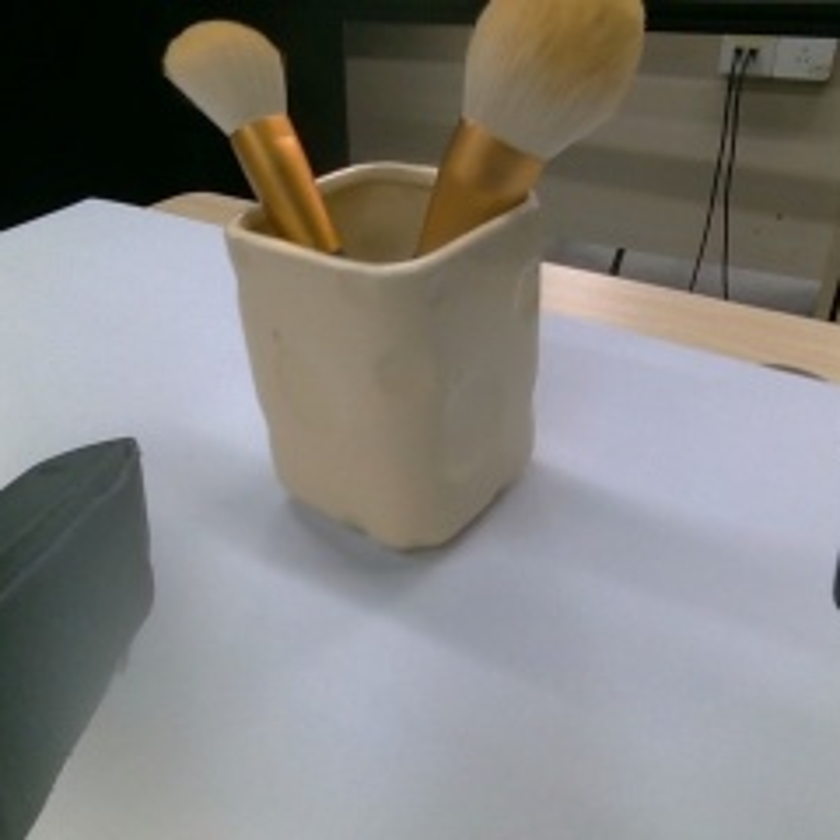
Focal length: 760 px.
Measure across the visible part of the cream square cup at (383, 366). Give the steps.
Physical size ≈ 13.5 cm
Opposite edges: (383, 166), (383, 540)
Size in pixels = 540 − 166 = 374 px
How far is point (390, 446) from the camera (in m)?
0.231
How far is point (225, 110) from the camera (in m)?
0.231
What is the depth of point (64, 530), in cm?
7.2
